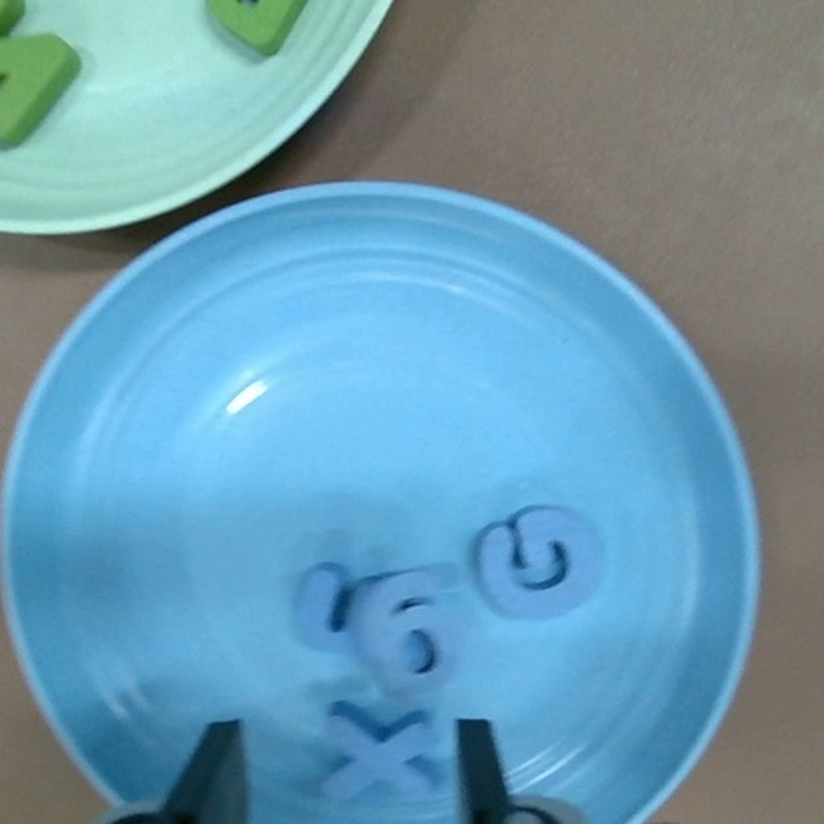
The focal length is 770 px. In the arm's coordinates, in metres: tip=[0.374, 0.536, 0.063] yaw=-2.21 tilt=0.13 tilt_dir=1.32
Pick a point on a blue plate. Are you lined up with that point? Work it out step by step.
Blue plate: at (344, 374)
Going straight down, the gripper lands at: (387, 642)
Gap right in the picture ≈ -0.012 m
Gap up in the picture ≈ 0.078 m
Picture right, in the arm's axes = (cos(yaw), sin(yaw)) = (cos(-2.21), sin(-2.21)) = (-0.597, -0.803)
Picture up, in the arm's axes = (-sin(yaw), cos(yaw)) = (0.803, -0.597)
Move = gap right × picture right + gap up × picture up = -0.012 × (-0.597, -0.803) + 0.078 × (0.803, -0.597) = (0.070, -0.037) m
Target = tip + move = (0.374, 0.536) + (0.070, -0.037) = (0.444, 0.499) m
Distance to move = √(0.070² + (-0.037)²) = 0.079 m
Lined up (within 0.02 m)? 0.079 ≥ 0.02, so no
